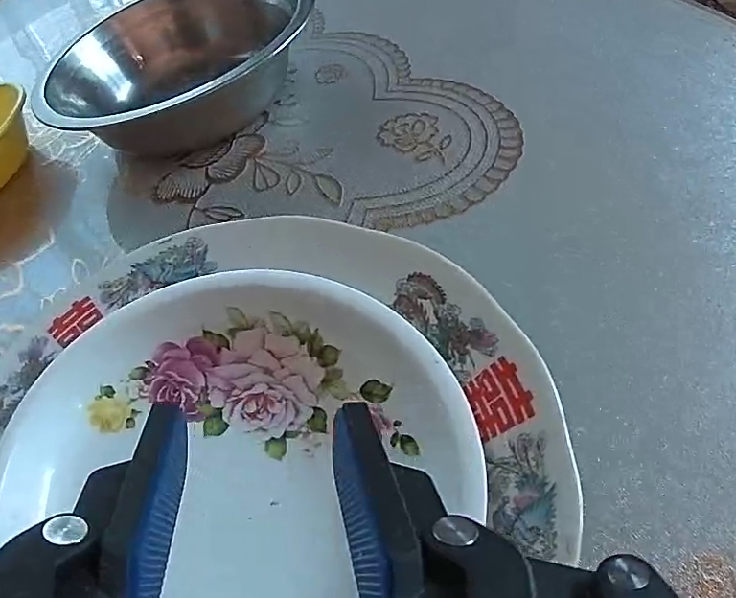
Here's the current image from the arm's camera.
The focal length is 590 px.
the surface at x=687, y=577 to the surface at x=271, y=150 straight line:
0.270 meters
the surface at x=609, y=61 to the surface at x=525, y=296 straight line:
0.178 meters
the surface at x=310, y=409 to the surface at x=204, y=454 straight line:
0.038 meters
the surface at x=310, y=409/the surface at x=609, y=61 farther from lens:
the surface at x=609, y=61
